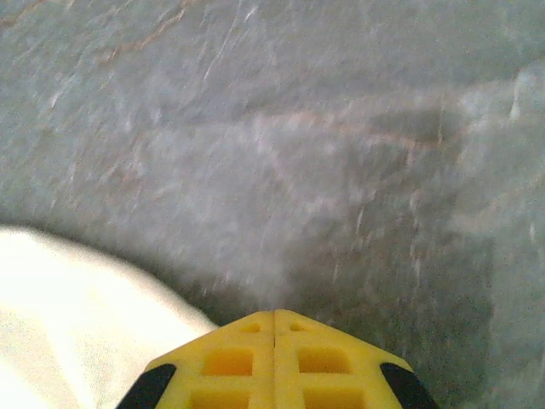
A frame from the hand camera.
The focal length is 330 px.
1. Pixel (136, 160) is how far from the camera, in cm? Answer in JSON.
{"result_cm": 11.3}
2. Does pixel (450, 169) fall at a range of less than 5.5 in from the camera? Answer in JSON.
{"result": true}
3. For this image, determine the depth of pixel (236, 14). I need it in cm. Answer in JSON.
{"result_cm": 9.5}
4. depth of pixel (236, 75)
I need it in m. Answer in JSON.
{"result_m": 0.098}
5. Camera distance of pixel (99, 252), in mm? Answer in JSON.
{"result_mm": 125}
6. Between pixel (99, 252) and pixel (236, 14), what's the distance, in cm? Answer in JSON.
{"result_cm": 9.6}
